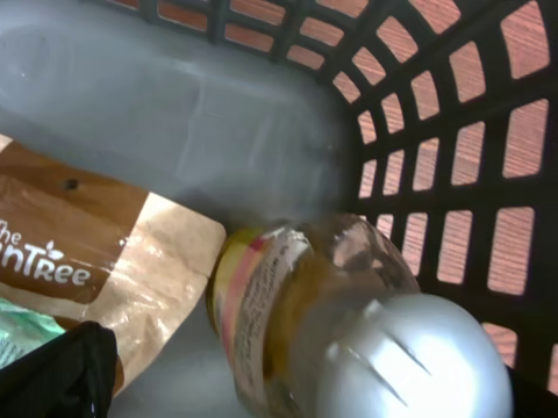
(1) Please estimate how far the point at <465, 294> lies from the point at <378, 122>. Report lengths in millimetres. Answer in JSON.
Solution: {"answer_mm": 104}
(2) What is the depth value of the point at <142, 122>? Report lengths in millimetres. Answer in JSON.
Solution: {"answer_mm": 214}
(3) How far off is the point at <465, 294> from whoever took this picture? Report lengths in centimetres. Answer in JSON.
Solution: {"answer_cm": 13.2}
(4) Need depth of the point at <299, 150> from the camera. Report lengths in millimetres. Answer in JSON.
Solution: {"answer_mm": 233}
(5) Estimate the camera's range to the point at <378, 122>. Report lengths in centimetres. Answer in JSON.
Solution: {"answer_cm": 20.3}
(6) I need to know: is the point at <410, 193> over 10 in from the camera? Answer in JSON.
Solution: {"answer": false}
